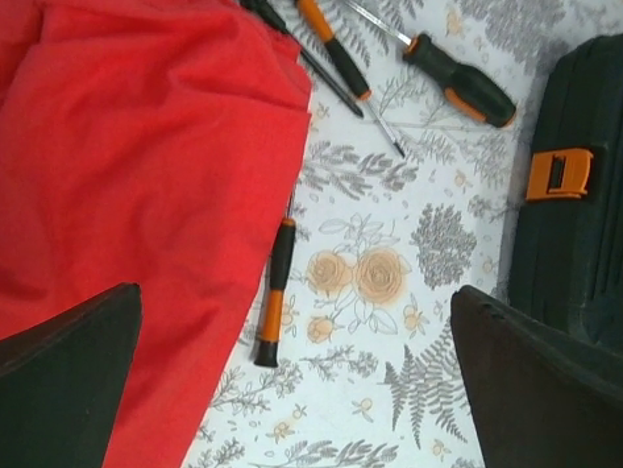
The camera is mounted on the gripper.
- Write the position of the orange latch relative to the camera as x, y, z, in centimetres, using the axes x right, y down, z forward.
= [18.5, -4.0, 37.2]
